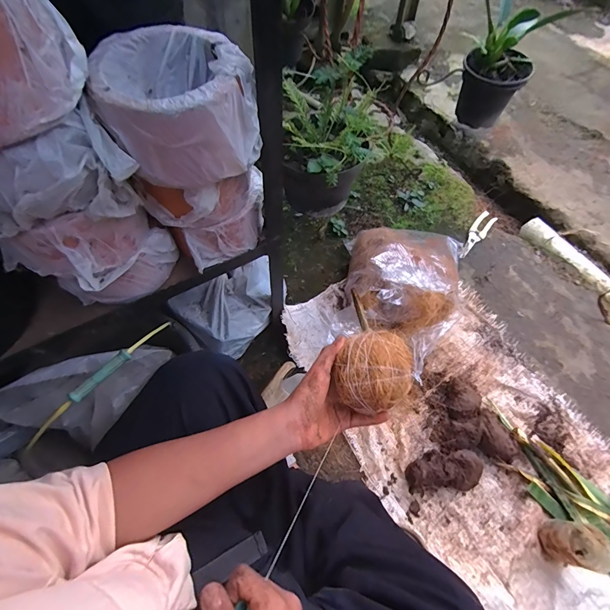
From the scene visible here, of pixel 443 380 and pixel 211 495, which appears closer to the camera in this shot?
pixel 211 495

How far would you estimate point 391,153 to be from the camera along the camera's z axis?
1157 millimetres

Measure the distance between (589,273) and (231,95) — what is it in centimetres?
110.7

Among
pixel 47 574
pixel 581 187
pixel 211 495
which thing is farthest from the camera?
pixel 581 187

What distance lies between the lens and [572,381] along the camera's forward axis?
31.29 inches

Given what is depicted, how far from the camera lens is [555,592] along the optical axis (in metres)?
0.600

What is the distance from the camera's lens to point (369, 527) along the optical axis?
0.507m

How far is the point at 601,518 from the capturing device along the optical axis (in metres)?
0.630

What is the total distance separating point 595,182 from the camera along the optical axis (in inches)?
43.23

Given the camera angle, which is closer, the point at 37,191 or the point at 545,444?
the point at 37,191

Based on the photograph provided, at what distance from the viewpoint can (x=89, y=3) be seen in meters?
0.297

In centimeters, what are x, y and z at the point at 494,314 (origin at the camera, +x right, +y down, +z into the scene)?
(48.1, 2.3, 85.2)

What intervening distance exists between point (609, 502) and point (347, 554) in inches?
22.53

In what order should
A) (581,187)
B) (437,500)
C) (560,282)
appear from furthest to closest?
(581,187)
(560,282)
(437,500)

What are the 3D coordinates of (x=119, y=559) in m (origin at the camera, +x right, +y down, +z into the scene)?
(-0.176, 0.241, 0.319)

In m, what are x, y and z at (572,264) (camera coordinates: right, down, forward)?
(0.784, -0.119, 0.984)

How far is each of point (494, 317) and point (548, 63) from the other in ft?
4.418

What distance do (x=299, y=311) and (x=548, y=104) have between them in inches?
52.25

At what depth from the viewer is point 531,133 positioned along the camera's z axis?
48.21 inches

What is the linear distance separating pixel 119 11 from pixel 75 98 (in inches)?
4.58

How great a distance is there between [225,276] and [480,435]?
60.0cm

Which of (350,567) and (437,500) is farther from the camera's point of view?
(437,500)

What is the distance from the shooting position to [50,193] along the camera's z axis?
29.0 cm
